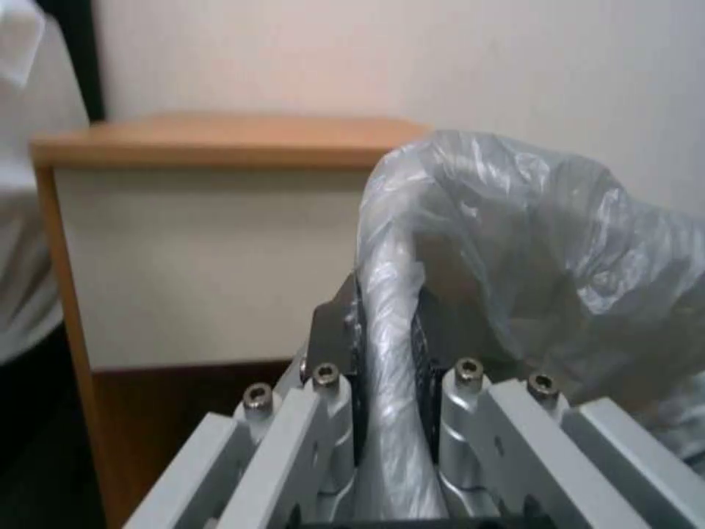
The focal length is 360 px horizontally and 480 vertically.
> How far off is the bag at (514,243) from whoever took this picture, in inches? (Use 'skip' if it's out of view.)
Around 6.4 in.
